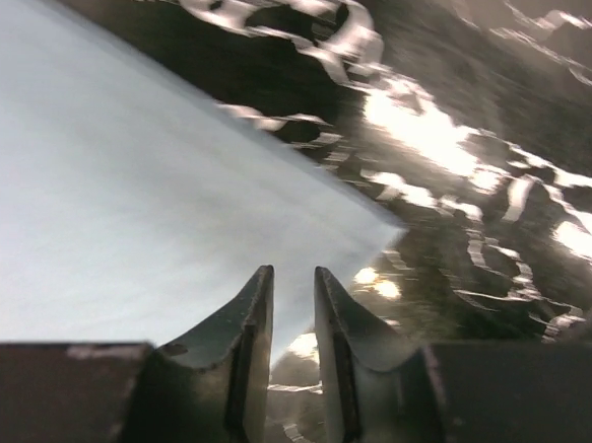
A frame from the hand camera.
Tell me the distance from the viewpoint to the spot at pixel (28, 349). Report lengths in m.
The spot at pixel (28, 349) sits about 0.035 m away.

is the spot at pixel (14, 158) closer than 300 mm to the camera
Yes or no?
Yes

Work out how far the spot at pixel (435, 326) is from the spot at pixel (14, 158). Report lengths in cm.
They're about 24.0 cm apart.

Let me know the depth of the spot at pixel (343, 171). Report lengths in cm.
The spot at pixel (343, 171) sits about 18.9 cm away.

